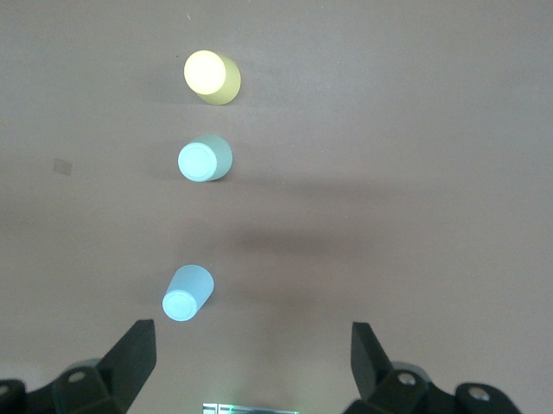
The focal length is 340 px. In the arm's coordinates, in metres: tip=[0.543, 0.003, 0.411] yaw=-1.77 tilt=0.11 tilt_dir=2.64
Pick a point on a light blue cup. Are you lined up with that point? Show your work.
Light blue cup: at (191, 286)
Going straight down, the gripper lands at: (277, 189)
Offset right in the picture: about -0.140 m
Offset up in the picture: about -0.148 m
Picture right, in the arm's axes = (cos(yaw), sin(yaw)) = (cos(-1.77), sin(-1.77)) = (-0.198, -0.980)
Picture up, in the arm's axes = (-sin(yaw), cos(yaw)) = (0.980, -0.198)
Move = offset right * picture right + offset up * picture up = -0.140 * (-0.198, -0.980) + (-0.148) * (0.980, -0.198) = (-0.117, 0.167) m
New position = tip + move = (0.543, 0.003) + (-0.117, 0.167) = (0.426, 0.170) m
Distance to move = sqrt((-0.117)^2 + 0.167^2) = 0.204 m
Lined up (within 0.02 m)? 0.204 >= 0.02, so no
